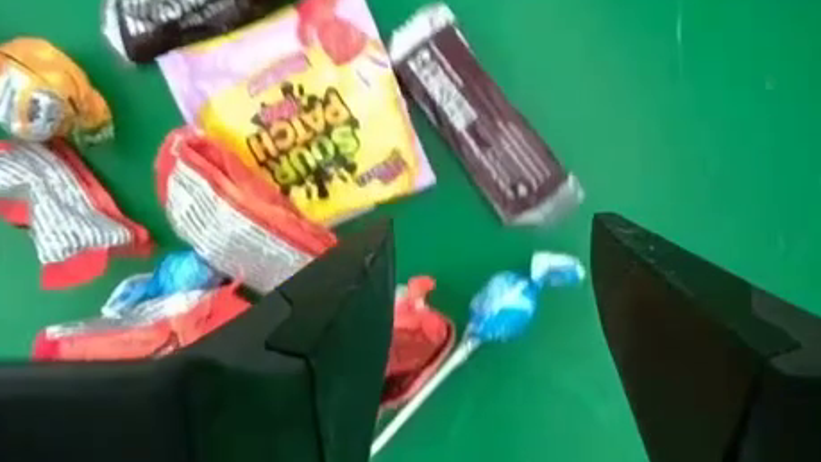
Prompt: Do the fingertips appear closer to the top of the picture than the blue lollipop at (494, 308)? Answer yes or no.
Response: Yes.

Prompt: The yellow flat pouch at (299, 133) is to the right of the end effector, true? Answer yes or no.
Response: no

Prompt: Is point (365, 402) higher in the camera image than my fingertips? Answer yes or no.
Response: No.

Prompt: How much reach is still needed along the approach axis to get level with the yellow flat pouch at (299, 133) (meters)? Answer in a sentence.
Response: The approach depth from the fingertips to the yellow flat pouch at (299, 133) is about 0.097 meters.

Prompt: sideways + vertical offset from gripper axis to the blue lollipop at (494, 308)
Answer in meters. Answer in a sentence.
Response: In gripper coordinates, pointing the fingers straight at the blue lollipop at (494, 308) calls for a shift of 0.009 meters to the right and 0.059 meters down.

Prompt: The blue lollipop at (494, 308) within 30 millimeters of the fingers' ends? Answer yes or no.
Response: no

